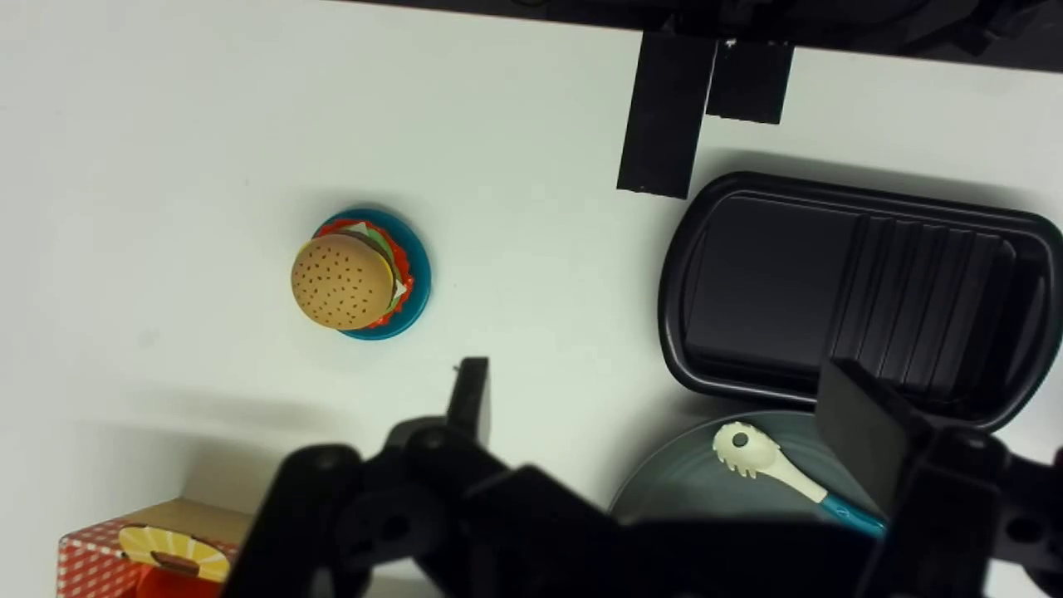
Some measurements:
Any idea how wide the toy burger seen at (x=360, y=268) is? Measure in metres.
My estimate is 0.095 m.
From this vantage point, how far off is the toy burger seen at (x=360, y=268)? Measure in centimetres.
The camera is 39.7 cm from the toy burger seen at (x=360, y=268).
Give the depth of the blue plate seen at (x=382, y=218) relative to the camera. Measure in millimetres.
The depth is 451 mm.
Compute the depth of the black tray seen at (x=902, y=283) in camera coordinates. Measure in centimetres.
The black tray seen at (x=902, y=283) sits about 42.4 cm away.
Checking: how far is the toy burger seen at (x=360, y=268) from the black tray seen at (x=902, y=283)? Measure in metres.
~0.370 m
